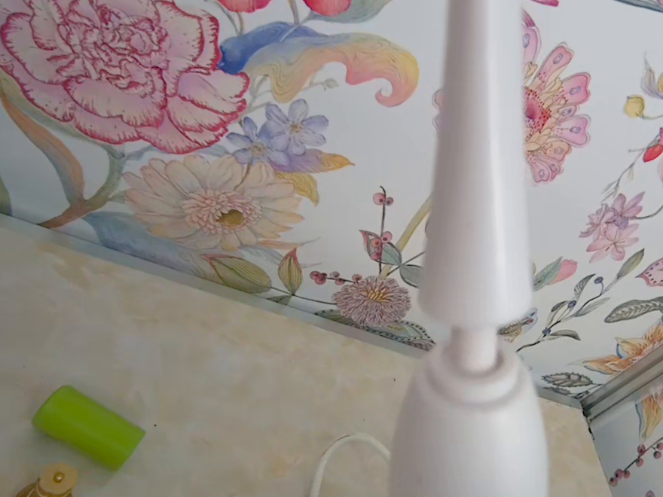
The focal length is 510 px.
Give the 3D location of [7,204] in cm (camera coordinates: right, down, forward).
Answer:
(-24.7, -2.8, 49.5)

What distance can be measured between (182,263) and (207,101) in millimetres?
170

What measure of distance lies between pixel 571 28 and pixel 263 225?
0.315 metres

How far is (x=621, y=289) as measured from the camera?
59.8cm

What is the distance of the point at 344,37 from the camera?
399 mm

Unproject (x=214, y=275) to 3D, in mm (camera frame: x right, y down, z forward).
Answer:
(-109, 29, 559)

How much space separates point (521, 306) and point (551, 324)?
0.647 m

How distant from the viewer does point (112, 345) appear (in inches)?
17.58

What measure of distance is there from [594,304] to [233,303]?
448 mm

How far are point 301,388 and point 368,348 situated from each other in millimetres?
107

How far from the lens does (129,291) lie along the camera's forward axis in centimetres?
48.5

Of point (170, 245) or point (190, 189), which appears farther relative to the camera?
point (170, 245)

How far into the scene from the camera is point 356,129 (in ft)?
1.471

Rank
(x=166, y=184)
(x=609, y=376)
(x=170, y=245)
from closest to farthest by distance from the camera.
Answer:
(x=166, y=184), (x=170, y=245), (x=609, y=376)

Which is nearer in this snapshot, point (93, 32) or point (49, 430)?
point (49, 430)

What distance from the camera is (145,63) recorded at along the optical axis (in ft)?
1.364

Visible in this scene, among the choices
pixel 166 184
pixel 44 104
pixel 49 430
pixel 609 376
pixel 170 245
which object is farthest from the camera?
pixel 609 376

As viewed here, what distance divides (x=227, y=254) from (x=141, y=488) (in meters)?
0.217

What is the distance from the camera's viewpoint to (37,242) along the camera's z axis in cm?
47.5

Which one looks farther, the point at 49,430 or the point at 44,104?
the point at 44,104

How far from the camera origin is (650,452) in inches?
26.61

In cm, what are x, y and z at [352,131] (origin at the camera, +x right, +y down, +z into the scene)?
(2.2, -9.1, 45.0)

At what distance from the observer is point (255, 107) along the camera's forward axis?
1.431 feet
